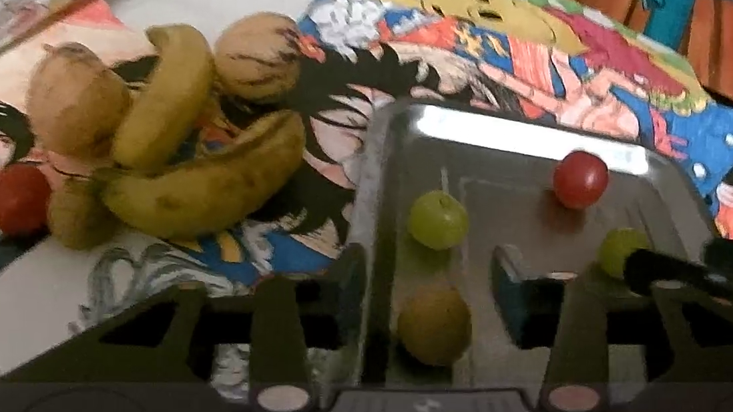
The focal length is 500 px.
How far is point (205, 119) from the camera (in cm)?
24.3
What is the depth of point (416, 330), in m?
0.16
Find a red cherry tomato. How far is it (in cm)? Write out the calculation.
Position in the image: (581, 177)
Edge pixels: (564, 205), (594, 155)
Apparent span = sqrt((594 - 564)**2 + (205 - 155)**2) = 58 px
True span ~ 3.1 cm
Distance = focal length * true span / apparent span = 500 * 3.1 / 58 = 26.7 cm
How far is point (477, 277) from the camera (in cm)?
20.8
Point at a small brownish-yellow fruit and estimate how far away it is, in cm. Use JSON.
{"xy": [77, 101], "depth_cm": 17.1}
